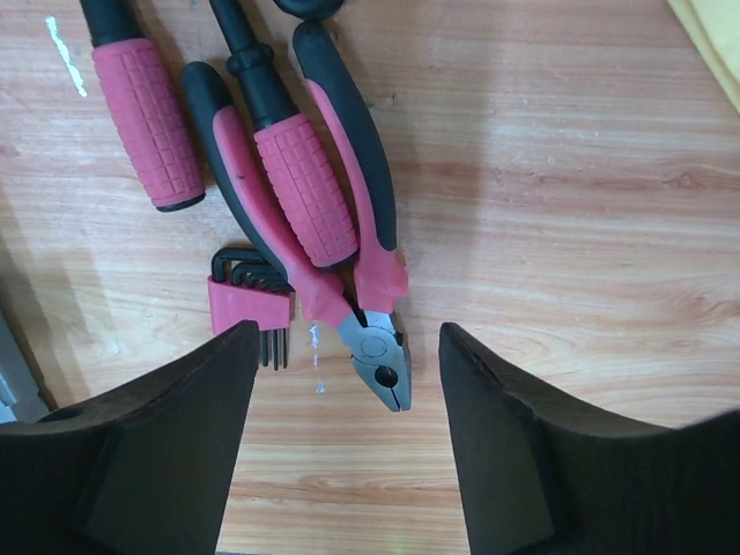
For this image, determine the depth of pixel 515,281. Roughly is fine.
Roughly 0.19 m.
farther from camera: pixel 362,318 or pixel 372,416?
Pixel 372,416.
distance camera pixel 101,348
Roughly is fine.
Roughly 0.22 m.
